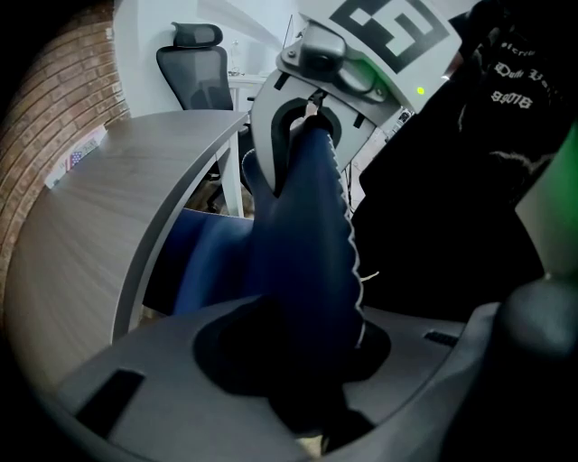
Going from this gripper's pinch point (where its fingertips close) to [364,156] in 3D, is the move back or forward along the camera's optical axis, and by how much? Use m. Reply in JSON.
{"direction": "forward", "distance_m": 1.811}

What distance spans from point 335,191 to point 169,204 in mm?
183

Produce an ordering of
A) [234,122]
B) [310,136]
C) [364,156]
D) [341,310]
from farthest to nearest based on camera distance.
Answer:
[364,156] → [234,122] → [310,136] → [341,310]

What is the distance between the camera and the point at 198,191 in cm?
96.2

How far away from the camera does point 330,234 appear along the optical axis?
81 millimetres

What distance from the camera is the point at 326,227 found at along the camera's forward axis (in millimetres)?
84

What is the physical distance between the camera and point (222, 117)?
0.816 ft

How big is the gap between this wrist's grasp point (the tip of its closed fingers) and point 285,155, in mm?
126

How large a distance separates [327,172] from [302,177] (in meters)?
0.02

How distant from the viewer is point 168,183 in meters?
0.14

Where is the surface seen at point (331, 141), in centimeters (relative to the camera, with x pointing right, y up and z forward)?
(3.7, 7.6, 10.0)

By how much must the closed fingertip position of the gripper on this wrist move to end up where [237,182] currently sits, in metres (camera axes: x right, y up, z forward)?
(-0.186, 0.221, 0.329)

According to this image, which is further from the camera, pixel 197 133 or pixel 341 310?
pixel 197 133

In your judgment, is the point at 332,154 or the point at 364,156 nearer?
the point at 332,154

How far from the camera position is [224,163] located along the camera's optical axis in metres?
0.35

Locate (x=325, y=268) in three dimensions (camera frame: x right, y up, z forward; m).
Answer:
(0.022, -0.022, 0.077)

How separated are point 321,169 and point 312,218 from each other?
0.04 m

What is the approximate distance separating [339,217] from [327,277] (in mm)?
37

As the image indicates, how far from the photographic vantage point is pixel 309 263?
89 mm

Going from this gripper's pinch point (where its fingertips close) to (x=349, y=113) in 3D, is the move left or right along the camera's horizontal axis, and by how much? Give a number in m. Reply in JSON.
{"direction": "right", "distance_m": 0.041}

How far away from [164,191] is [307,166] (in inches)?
6.70

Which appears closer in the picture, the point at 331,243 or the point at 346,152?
the point at 331,243

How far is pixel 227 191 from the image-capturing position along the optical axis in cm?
45.5

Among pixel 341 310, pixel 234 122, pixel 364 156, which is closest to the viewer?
pixel 341 310

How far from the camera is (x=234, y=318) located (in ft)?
0.23

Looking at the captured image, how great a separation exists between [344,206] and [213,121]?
1.133ft

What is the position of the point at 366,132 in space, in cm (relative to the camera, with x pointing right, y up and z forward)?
(6.7, 8.6, 9.2)
